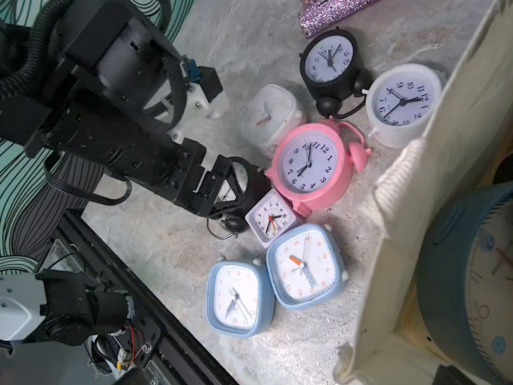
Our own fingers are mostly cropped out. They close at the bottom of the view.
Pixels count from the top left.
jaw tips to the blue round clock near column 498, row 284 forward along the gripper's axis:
8.0 cm.
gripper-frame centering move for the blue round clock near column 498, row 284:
Right: 12.9 cm and down: 2.5 cm.
